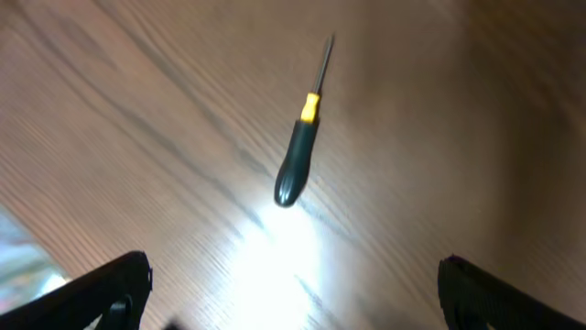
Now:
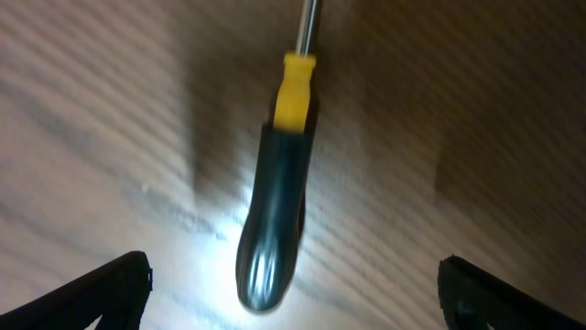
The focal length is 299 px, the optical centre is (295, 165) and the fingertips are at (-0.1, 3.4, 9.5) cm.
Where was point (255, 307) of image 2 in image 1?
[282, 203]
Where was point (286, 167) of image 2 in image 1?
[303, 136]
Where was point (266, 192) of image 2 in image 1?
[293, 147]
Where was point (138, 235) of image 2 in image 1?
[232, 171]
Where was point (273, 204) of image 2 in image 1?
[295, 152]
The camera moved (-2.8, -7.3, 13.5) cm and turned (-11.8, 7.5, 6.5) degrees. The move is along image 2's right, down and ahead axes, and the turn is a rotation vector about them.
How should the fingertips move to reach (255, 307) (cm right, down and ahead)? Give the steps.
Match in image 1: (282, 203)
Lens distortion: small
Corrected for the turn = (282, 203) rotated by (11.8, -7.5, -6.5) degrees = (243, 145)
Parallax in y = 145 − 307 = -162 px
Pixels from centre = 145 − 165 = -20 px
Depth = (focal length × move down − pixels from centre × move ahead) / parallax = (299 × (-7.3) − (-20) × 13.5) / (-162) = (-2182.7 − (-270)) / (-162) = -1912.7 / (-162) = 11.8 cm
Right of the camera = (x − centre x) × depth / focal length = (255 − 295) × 11.8 / 299 = -1.6 cm
Down from the camera = (y − centre y) × depth / focal length = (307 − 165) × 11.8 / 299 = 5.6 cm
Offset = (right, down, depth) − fingertips = (-1.6, 5.6, 11.8) − (-0.1, 3.4, 9.5) = (-1.5, 2.2, 2.3) cm
Between the fingers? no
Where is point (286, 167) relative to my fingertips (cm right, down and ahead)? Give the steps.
Match in image 1: (303, 136)
Lens distortion: small
Corrected for the turn = (303, 136) rotated by (11.8, -7.5, -6.5) degrees = (256, 73)
Parallax in y = 73 − 167 = -94 px
Pixels from centre = 73 − 165 = -92 px
Depth = (focal length × move down − pixels from centre × move ahead) / parallax = (299 × (-7.3) − (-92) × 13.5) / (-94) = (-2182.7 − (-1242)) / (-94) = -940.7 / (-94) = 10.0 cm
Right of the camera = (x − centre x) × depth / focal length = (286 − 295) × 10.0 / 299 = -0.3 cm
Down from the camera = (y − centre y) × depth / focal length = (167 − 165) × 10.0 / 299 = 0.1 cm
Offset = (right, down, depth) − fingertips = (-0.3, 0.1, 10.0) − (-0.1, 3.4, 9.5) = (-0.2, -3.3, 0.5) cm
Between the fingers? no
